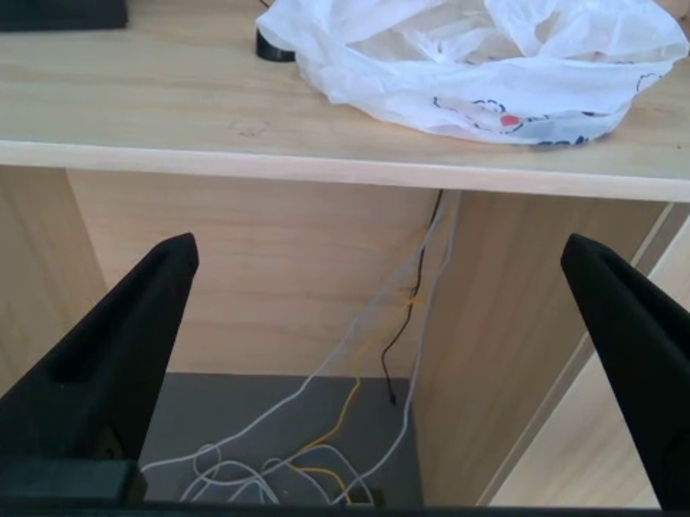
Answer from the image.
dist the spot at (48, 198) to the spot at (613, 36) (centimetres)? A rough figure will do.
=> Approximately 85 centimetres.
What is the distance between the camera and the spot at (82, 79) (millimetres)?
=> Approximately 393 millimetres.
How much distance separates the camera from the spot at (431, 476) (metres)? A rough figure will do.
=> Approximately 1.01 metres.
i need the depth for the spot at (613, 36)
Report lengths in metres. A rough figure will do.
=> Approximately 0.41 metres.
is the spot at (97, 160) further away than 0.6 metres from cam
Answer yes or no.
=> No.
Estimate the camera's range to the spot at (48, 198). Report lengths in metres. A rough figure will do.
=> Approximately 0.81 metres.
